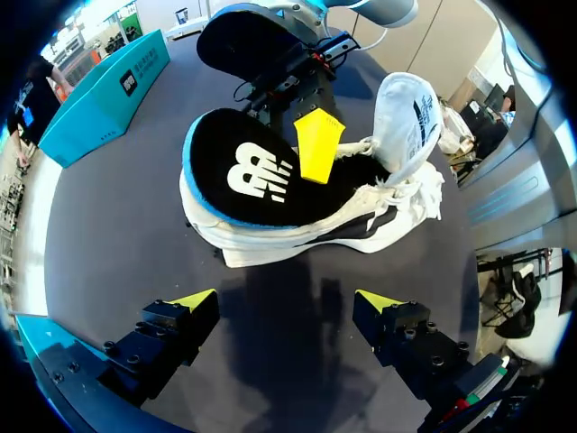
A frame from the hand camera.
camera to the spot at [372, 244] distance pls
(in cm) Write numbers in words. nineteen centimetres
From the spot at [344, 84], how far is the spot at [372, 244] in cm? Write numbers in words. thirty-four centimetres
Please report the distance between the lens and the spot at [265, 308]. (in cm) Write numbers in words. eighteen centimetres
